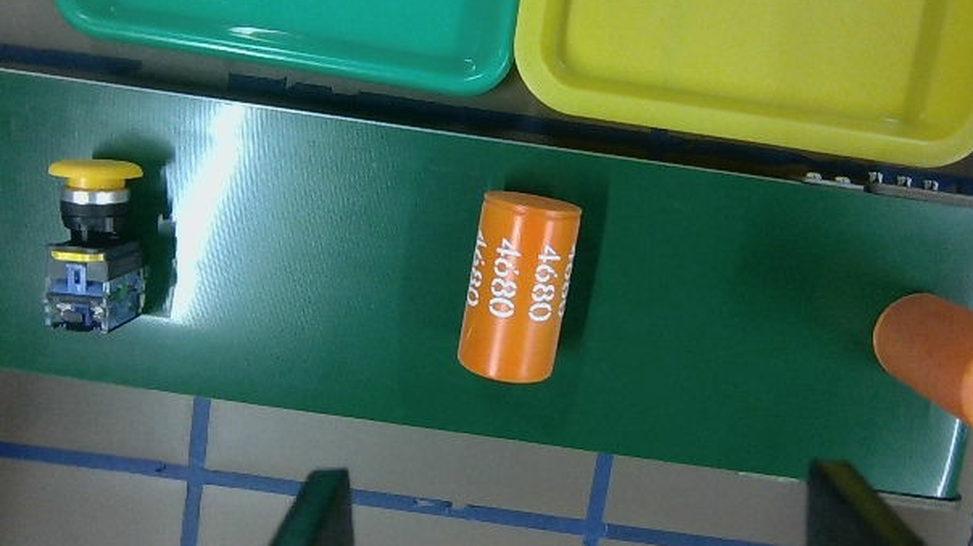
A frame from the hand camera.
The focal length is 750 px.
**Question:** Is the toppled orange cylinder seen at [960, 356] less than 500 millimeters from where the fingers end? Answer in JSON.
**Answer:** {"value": true}

